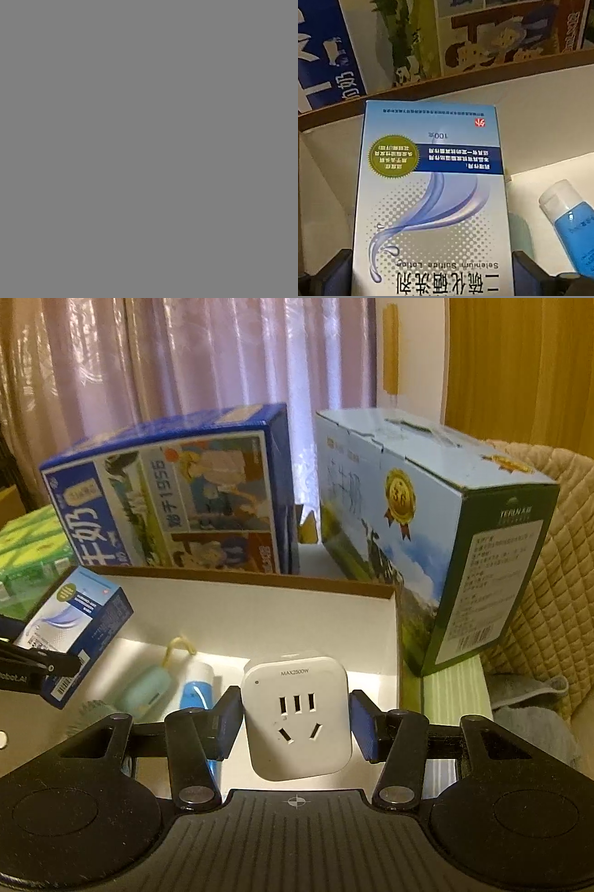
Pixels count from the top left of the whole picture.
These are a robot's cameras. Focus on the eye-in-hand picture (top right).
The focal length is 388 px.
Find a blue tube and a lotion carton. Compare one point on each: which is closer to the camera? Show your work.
Blue tube: at (592, 244), depth ≈ 23.5 cm
Lotion carton: at (432, 229), depth ≈ 12.8 cm
Comparison: 12.8 < 23.5
Closer: lotion carton
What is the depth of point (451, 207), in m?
0.132
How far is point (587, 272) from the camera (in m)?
0.228
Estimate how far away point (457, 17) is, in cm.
23.6
